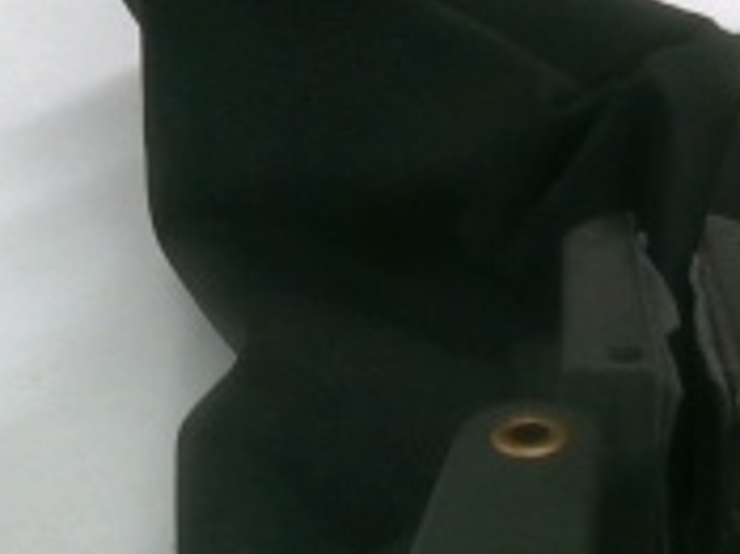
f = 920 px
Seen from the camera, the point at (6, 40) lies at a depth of 20 cm.
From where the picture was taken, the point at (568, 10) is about 16 cm away.
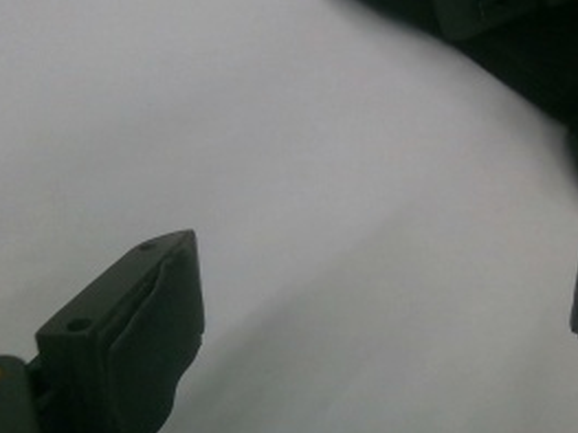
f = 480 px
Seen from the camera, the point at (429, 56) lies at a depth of 21 cm.
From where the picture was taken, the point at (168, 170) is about 16 cm away.
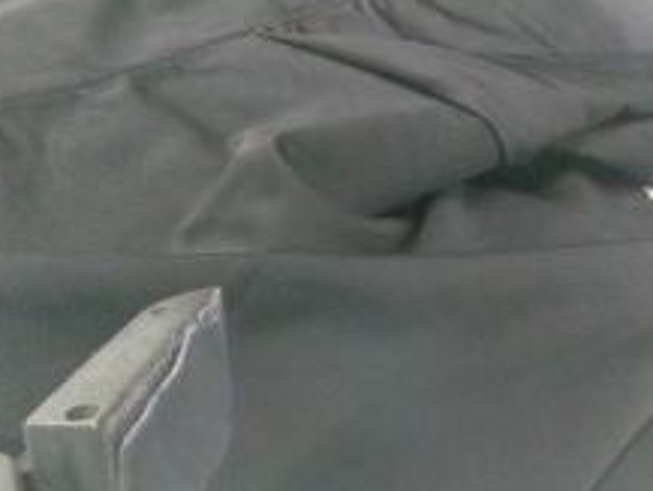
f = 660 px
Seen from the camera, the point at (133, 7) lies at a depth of 28 cm.
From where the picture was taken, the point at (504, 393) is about 17 cm away.
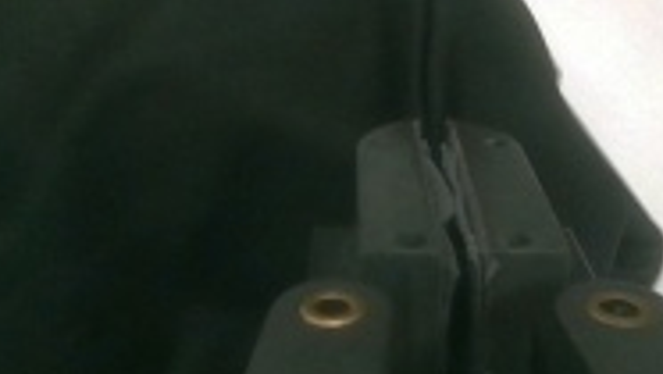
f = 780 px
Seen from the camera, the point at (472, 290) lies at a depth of 8 cm.
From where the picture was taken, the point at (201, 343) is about 17 cm away.
